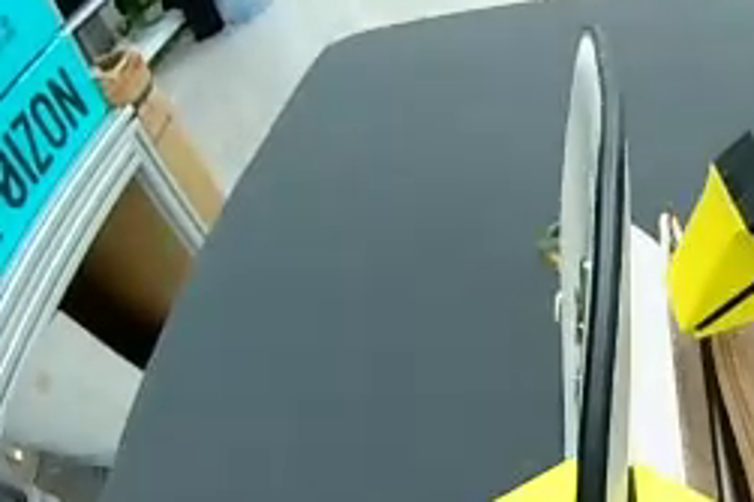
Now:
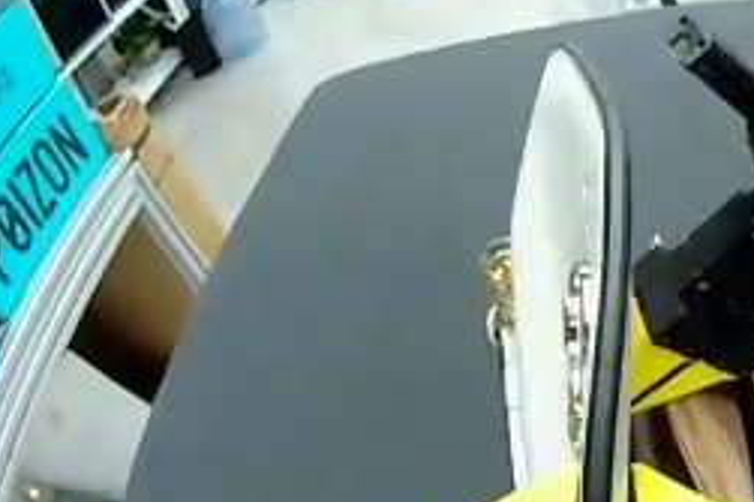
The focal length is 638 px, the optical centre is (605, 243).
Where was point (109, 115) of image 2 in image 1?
[110, 71]
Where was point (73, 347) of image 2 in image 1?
[64, 307]
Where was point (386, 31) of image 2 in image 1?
[391, 0]
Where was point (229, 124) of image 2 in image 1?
[231, 88]
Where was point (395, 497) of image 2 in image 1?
[399, 476]
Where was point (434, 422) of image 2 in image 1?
[442, 398]
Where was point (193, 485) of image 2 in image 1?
[186, 456]
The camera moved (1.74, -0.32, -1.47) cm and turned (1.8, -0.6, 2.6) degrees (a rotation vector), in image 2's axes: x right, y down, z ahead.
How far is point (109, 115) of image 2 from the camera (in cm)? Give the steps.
Match in image 1: (110, 71)
Lens distortion: too large to triangulate
Depth by eye ~ 79.7 cm
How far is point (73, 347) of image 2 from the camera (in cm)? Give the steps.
Match in image 1: (64, 307)
Lens distortion: too large to triangulate
Depth by eye ~ 85.9 cm
